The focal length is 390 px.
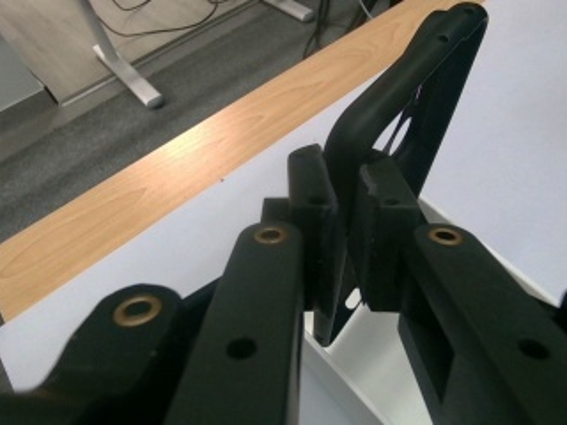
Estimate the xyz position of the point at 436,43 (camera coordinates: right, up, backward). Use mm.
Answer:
(45, 50, -109)

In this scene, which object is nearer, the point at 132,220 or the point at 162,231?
the point at 162,231

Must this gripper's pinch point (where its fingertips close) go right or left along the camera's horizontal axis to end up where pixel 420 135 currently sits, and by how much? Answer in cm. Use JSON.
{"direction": "right", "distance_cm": 4.0}

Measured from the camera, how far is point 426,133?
0.142 metres

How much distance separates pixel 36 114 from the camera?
1522mm

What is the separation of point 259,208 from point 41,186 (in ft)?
4.134

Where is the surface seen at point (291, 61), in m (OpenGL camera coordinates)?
(0.035, 0.619, -1.570)

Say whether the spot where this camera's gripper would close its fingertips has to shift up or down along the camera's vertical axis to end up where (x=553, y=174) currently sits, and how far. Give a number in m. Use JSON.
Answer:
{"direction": "up", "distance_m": 0.028}

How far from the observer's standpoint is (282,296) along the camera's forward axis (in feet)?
0.216

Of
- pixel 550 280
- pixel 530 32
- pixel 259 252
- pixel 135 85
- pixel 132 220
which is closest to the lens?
pixel 259 252

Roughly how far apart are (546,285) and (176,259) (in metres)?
0.274

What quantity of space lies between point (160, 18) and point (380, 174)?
2075mm

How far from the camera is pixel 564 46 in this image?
15.98 inches

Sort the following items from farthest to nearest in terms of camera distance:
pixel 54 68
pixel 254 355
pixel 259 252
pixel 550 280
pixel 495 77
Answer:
1. pixel 54 68
2. pixel 495 77
3. pixel 550 280
4. pixel 259 252
5. pixel 254 355

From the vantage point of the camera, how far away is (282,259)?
0.075 metres

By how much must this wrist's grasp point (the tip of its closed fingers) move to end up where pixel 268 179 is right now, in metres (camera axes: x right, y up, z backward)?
(-0.025, 0.024, -0.237)

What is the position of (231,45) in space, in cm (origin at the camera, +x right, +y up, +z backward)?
(-22.3, 72.4, -167.9)

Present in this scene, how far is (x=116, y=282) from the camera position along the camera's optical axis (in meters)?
0.302

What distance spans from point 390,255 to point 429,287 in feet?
0.060

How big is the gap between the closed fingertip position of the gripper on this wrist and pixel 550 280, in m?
0.241

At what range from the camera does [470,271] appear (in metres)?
0.068

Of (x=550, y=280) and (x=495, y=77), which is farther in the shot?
(x=495, y=77)

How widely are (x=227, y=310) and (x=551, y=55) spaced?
49.0 centimetres

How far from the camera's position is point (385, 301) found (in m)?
0.093

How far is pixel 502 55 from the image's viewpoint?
40.8cm

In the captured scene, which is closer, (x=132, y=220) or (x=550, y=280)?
(x=550, y=280)

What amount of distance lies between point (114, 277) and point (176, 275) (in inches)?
1.93
